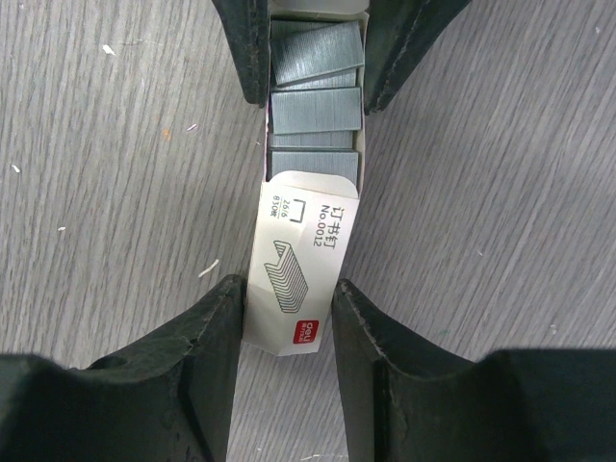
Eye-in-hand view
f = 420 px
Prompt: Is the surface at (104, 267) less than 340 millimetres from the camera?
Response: yes

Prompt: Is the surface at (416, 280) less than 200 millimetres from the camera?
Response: yes

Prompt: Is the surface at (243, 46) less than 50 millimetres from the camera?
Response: no

